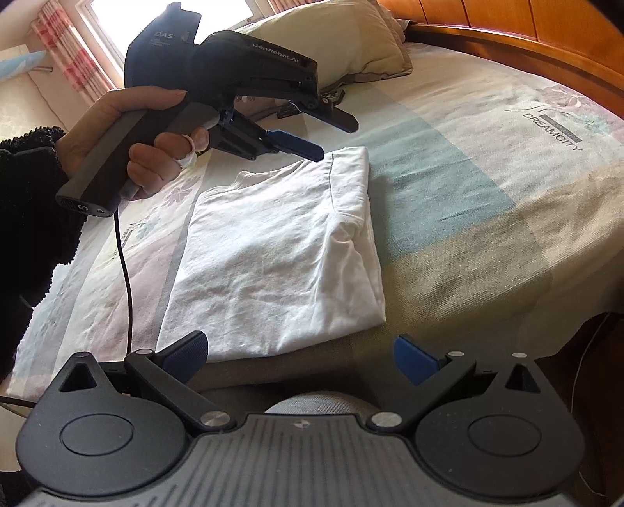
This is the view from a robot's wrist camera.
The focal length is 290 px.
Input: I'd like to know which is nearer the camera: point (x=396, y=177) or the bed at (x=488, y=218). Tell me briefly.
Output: Looks like the bed at (x=488, y=218).
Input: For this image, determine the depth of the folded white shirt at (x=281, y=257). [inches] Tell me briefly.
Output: 10.3in from the camera.
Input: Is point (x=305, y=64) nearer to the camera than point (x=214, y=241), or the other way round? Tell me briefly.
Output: The closer one is point (x=305, y=64).
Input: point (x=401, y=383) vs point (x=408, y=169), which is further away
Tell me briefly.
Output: Looks like point (x=408, y=169).
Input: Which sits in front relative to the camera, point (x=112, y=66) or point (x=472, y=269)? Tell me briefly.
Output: Closer: point (x=472, y=269)
